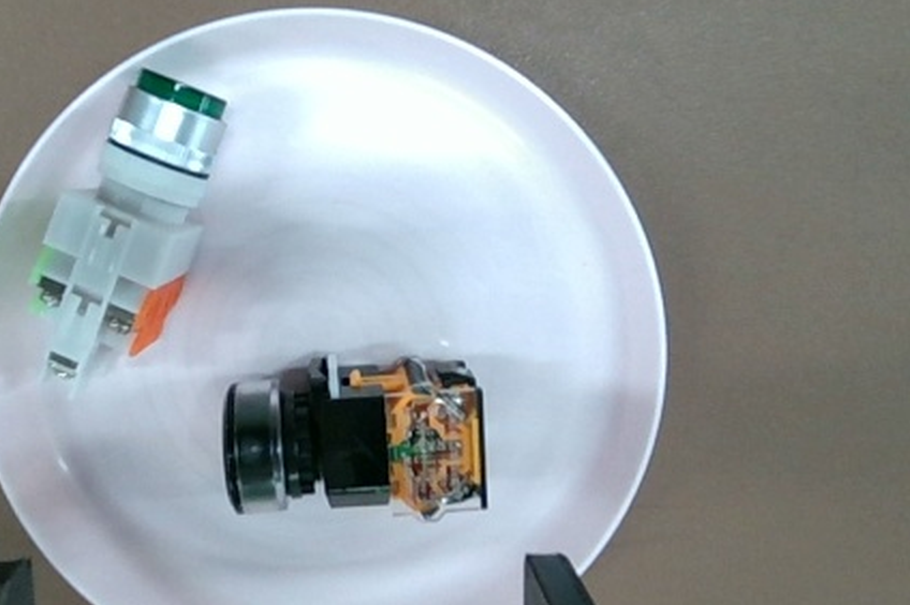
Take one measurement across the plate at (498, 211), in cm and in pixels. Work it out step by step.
Real size ≈ 18.5 cm
Edges: (62, 576), (570, 118)
Size in the image = √((570 - 62)² + (576 - 118)²) = 684 px
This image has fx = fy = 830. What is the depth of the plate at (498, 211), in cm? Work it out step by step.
Distance from the camera = focal length × real size / size in the image = 830 × 18.5 / 684 = 22.4 cm
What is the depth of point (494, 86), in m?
0.21
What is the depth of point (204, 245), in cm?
23.3
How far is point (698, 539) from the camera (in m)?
0.24
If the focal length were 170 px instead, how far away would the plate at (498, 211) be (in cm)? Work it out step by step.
Distance from the camera = focal length × real size / size in the image = 170 × 18.5 / 684 = 4.6 cm
